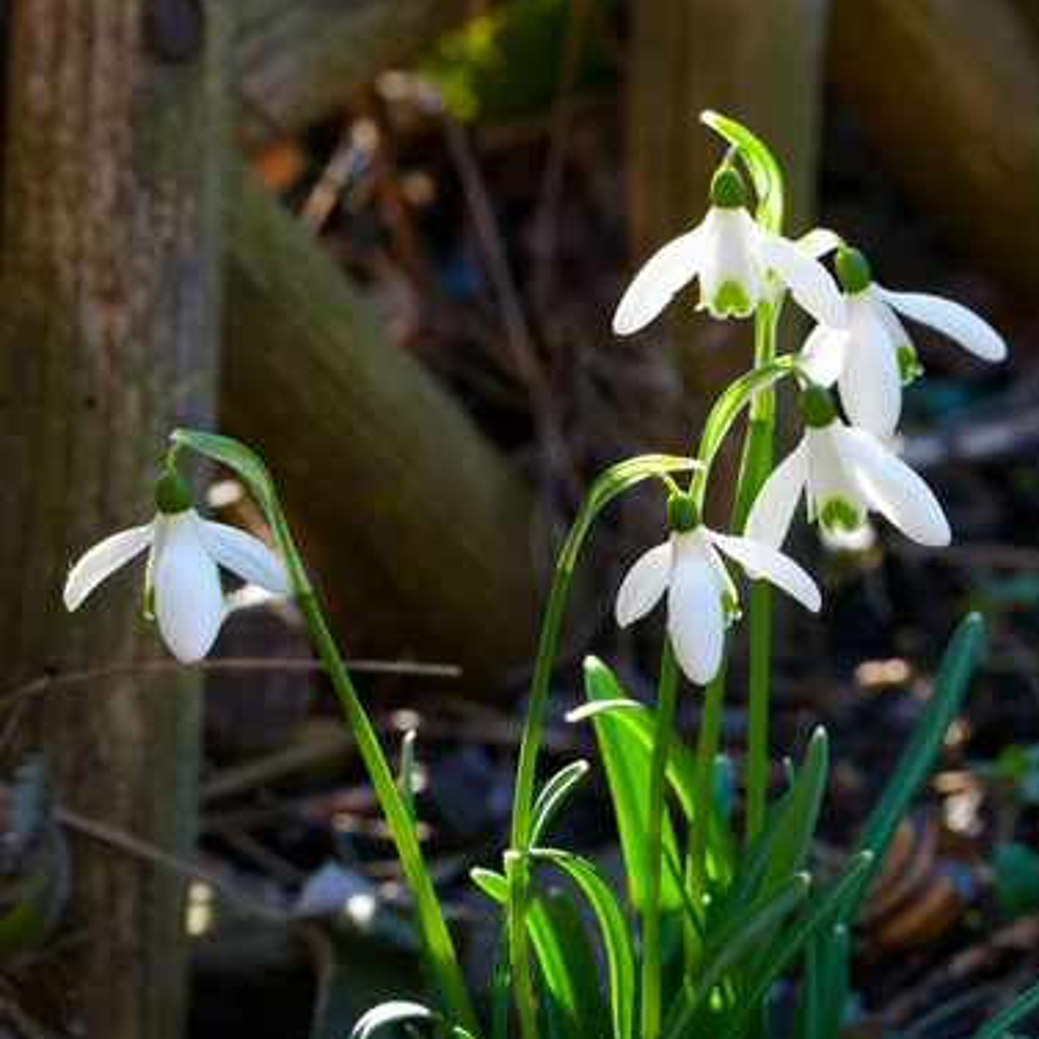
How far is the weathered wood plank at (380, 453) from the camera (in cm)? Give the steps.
Edge pixels: (233, 165), (512, 669)
Actual size ≈ 12.5 cm
Size in pixels = √((512 - 233)² + (669 - 165)²) = 576 px
Focal length ≈ 6170 px
Distance from the camera = focal length × actual size / size in pixels = 6170 × 12.5 / 576 = 133.9 cm
